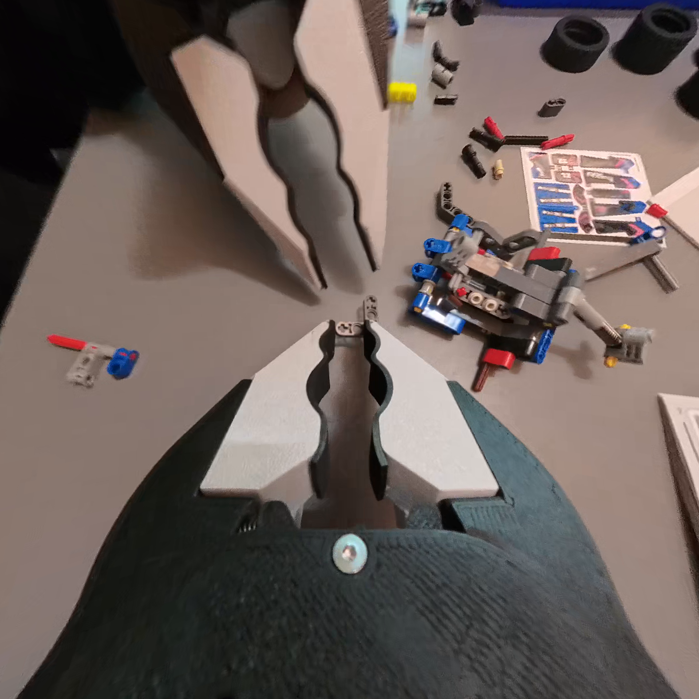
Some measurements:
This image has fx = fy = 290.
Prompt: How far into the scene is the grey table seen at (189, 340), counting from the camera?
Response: Around 16.5 centimetres.

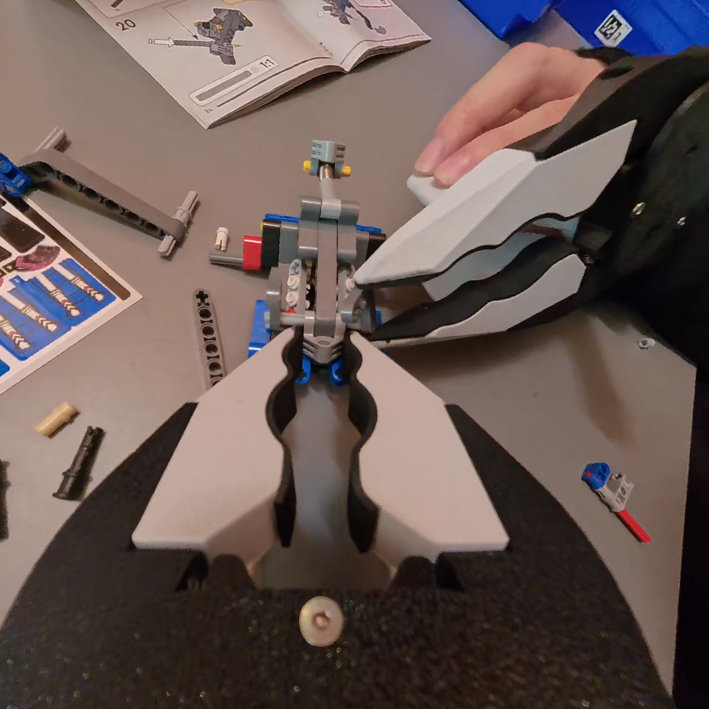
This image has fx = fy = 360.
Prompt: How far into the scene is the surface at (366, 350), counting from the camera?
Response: Around 12.0 centimetres.

